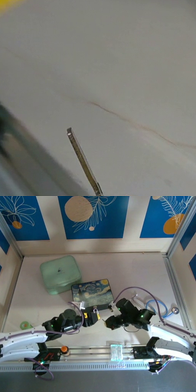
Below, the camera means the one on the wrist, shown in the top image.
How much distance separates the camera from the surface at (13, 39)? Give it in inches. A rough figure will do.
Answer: Looks like 12 inches.
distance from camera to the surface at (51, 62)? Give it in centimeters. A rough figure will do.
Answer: About 28 centimeters from the camera.
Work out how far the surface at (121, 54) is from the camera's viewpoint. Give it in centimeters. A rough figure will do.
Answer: Around 23 centimeters.
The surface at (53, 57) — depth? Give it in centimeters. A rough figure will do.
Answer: It's about 27 centimeters away.
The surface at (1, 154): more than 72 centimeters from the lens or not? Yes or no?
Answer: No.
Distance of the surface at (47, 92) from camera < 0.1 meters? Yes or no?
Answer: No.
